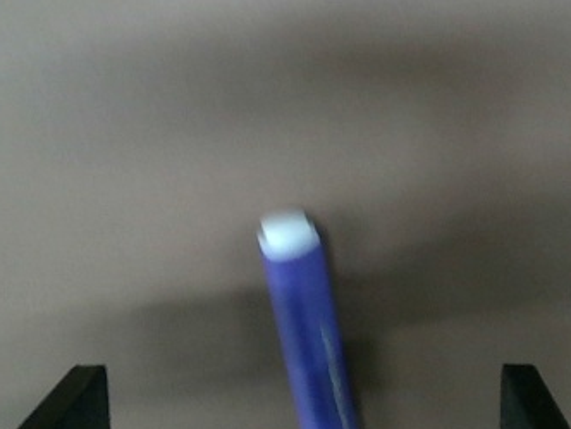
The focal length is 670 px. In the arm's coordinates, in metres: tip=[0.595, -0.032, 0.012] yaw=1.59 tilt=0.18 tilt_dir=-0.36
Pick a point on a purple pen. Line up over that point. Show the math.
Purple pen: pixel (317, 371)
Spot straight below the gripper: (311, 351)
Offset right in the image ≈ 0.001 m
Offset up in the image ≈ -0.006 m
Image right, in the arm's axes = (cos(yaw), sin(yaw)) = (cos(1.59), sin(1.59)) = (-0.019, 1.000)
Image up, in the arm's axes = (-sin(yaw), cos(yaw)) = (-1.000, -0.019)
Move = offset right · image right + offset up · image up = 0.001 · (-0.019, 1.000) + (-0.006) · (-1.000, -0.019) = (0.006, 0.001) m
Goal = tip + move = (0.595, -0.032) + (0.006, 0.001) = (0.601, -0.031) m
Length of the move = √(0.006² + 0.001²) = 0.006 m
Lined up already (within 0.02 m)? 0.006 < 0.02, so yes
